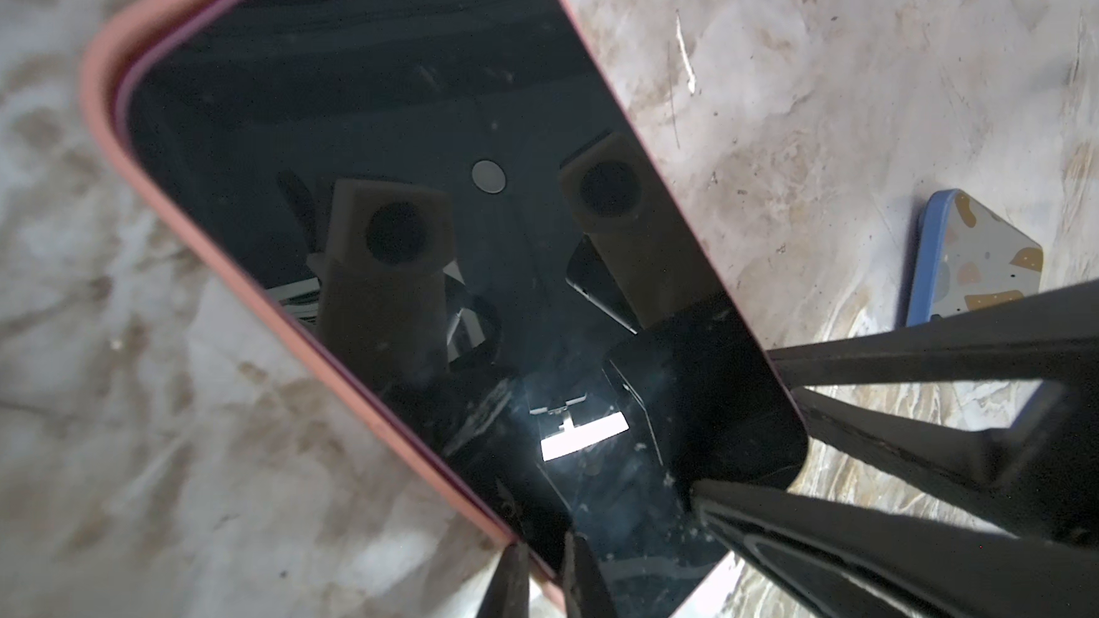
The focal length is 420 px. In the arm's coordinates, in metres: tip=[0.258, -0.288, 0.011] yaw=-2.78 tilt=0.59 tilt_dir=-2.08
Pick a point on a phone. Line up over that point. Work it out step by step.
Phone: pixel (350, 105)
Spot straight below the gripper: (540, 569)
Gap right in the picture ≈ -0.035 m
Gap up in the picture ≈ 0.087 m
Picture right, in the arm's axes = (cos(yaw), sin(yaw)) = (cos(-2.78), sin(-2.78)) = (-0.935, -0.354)
Picture up, in the arm's axes = (-sin(yaw), cos(yaw)) = (0.354, -0.935)
Move = gap right * picture right + gap up * picture up = -0.035 * (-0.935, -0.354) + 0.087 * (0.354, -0.935) = (0.064, -0.069) m
Target = tip + move = (0.258, -0.288) + (0.064, -0.069) = (0.322, -0.357) m
Distance to move = sqrt(0.064^2 + (-0.069)^2) = 0.094 m
Lined up before the move (within 0.02 m)? 0.094 >= 0.02, so no
